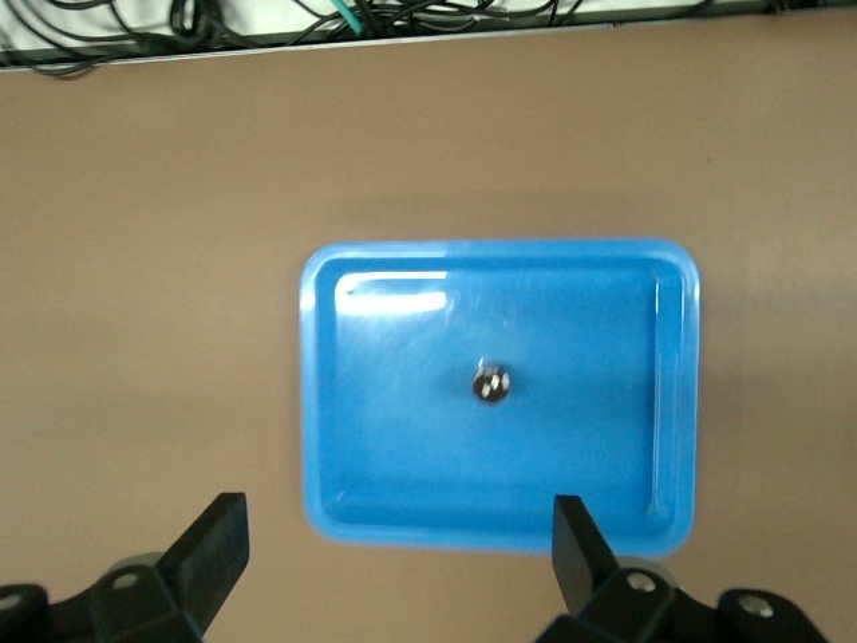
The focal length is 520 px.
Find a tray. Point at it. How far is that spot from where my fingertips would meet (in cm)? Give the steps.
Where the fingertips would meet: pixel (400, 523), depth: about 16.4 cm
Tray: pixel (362, 457), depth: about 48.1 cm
Forward = object depth - fingertip depth = 48.1 - 16.4 = 31.7 cm
Right of the fingertips: about -5.5 cm
Down from the fingertips: about 5.8 cm
Straight-line distance = sqrt(forward^2 + right^2 + down^2) = sqrt(31.7^2 + (-5.5)^2 + 5.8^2) = 32.7 cm
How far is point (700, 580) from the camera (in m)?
0.46
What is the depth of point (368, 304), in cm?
47.2
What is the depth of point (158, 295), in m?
0.49
